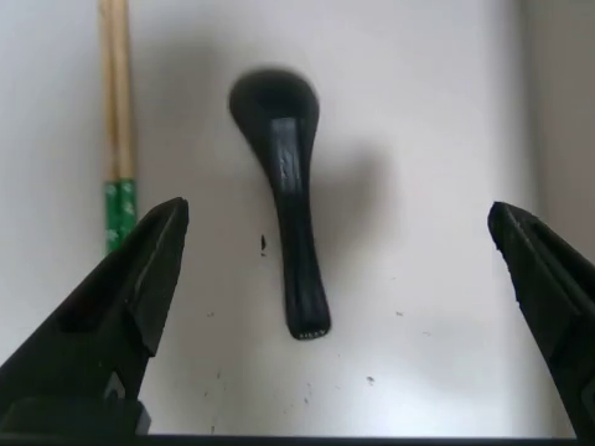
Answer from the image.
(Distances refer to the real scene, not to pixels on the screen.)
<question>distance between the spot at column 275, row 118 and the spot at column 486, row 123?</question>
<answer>0.130 meters.</answer>
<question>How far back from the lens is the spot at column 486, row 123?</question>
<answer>0.243 meters.</answer>
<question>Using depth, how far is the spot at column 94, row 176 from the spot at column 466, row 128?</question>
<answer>0.212 meters.</answer>
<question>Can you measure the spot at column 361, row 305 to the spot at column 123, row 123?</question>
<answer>0.159 meters.</answer>
